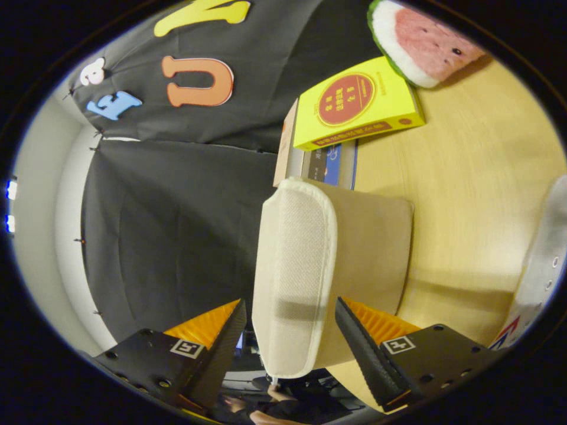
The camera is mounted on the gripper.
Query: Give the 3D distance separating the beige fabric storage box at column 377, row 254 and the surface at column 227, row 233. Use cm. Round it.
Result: 86
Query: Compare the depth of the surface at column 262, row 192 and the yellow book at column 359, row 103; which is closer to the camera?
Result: yellow book at column 359, row 103
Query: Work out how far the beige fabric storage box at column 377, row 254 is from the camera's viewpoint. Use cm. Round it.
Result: 17
